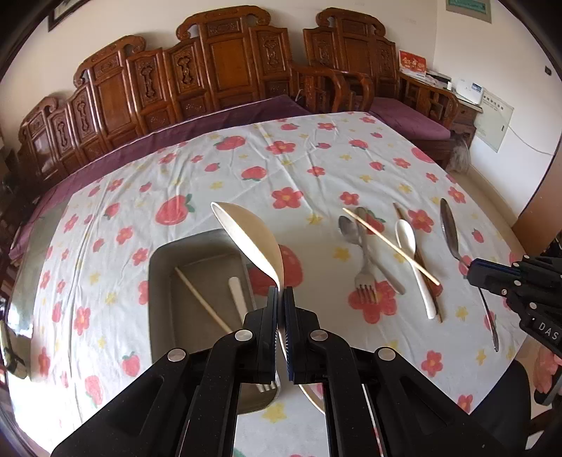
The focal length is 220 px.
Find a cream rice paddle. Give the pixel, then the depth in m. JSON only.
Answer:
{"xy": [249, 239], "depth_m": 0.135}

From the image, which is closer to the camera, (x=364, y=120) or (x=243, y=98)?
(x=364, y=120)

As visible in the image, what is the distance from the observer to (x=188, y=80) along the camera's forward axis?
2.807ft

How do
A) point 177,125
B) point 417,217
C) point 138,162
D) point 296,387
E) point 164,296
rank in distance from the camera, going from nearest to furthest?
1. point 296,387
2. point 164,296
3. point 417,217
4. point 138,162
5. point 177,125

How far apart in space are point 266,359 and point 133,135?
53.76 inches

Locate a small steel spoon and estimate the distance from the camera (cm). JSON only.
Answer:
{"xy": [349, 229], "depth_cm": 31.4}

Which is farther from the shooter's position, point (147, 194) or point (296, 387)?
point (147, 194)

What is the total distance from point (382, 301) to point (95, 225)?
1.917 feet

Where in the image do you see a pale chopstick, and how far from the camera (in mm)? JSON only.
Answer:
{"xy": [202, 302], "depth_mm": 252}

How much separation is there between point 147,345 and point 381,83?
171.4cm

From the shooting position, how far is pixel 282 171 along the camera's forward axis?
41.3cm

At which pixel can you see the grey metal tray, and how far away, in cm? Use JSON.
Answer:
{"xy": [160, 281], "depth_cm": 24.6}

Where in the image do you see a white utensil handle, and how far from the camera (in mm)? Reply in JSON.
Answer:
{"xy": [238, 294], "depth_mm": 256}

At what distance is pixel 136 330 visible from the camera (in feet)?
0.759

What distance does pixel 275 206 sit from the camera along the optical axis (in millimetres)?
355

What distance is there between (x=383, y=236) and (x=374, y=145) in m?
0.307

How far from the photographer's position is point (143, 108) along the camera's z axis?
2.821 ft

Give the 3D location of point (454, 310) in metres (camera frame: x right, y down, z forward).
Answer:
(0.249, 0.102, 0.222)

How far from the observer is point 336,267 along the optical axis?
11.08 inches

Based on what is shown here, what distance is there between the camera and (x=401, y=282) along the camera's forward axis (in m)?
0.260

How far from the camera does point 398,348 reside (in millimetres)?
207

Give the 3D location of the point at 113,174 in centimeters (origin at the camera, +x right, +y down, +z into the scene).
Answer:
(-50.8, -19.6, 49.1)

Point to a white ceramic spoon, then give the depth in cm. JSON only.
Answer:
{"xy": [409, 243], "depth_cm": 28.9}
